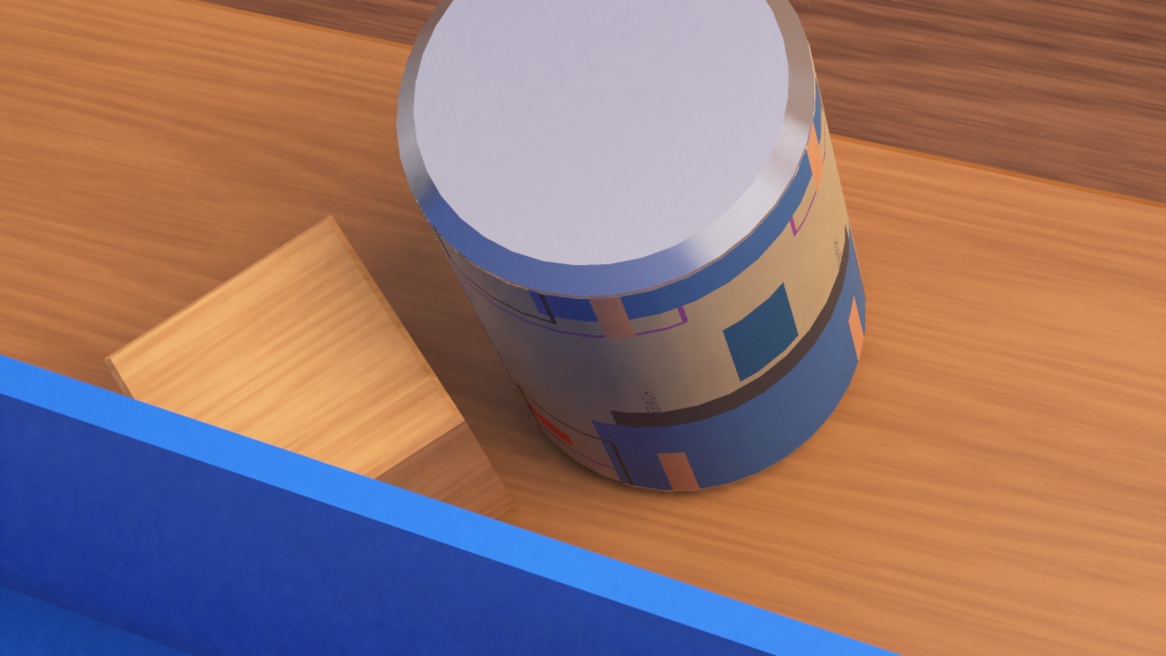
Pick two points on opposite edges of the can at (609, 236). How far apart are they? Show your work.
Real span: about 7.4 cm
Edges: (455, 271), (840, 184)
Apparent span = sqrt((840 - 455)^2 + (271 - 184)^2) = 395 px
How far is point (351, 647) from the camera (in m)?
0.543
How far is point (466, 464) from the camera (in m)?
0.591
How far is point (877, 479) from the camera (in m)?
0.610
